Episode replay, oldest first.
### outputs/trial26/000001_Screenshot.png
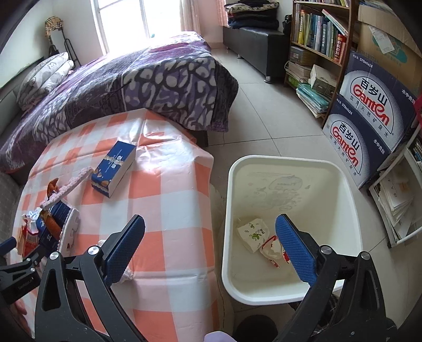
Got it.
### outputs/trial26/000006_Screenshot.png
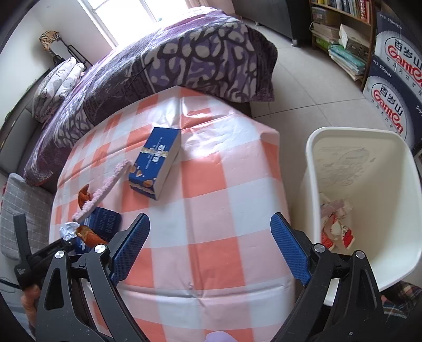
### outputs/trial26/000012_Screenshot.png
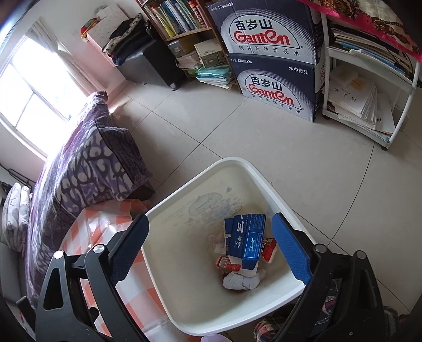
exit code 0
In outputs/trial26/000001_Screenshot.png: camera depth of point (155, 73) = 0.37 meters
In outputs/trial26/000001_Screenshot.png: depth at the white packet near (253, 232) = 0.40 meters
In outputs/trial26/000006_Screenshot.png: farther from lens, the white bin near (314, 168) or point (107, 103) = point (107, 103)
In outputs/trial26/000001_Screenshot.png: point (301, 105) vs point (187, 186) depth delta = 0.58 meters
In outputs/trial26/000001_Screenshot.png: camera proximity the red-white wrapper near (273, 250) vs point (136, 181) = point (136, 181)
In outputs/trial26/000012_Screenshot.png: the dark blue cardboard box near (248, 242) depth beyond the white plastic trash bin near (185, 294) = 0.11 meters
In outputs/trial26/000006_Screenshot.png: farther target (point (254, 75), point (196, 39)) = point (254, 75)
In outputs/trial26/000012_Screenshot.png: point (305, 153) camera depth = 0.47 meters
